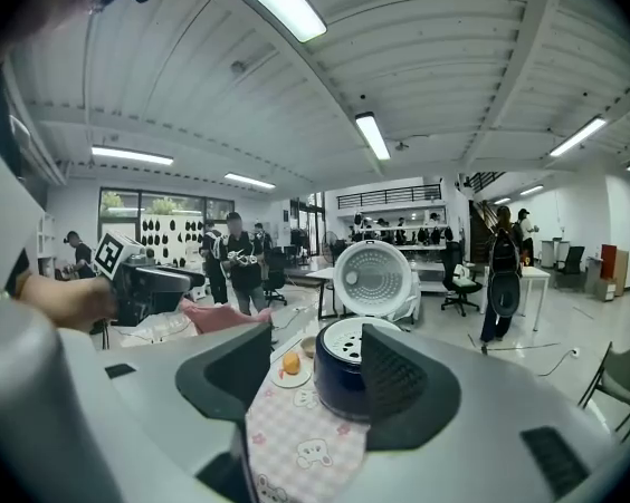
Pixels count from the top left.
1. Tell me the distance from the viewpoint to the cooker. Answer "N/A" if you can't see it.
Approx. 0.33 m
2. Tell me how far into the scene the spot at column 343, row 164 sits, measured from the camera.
Approx. 3.42 m
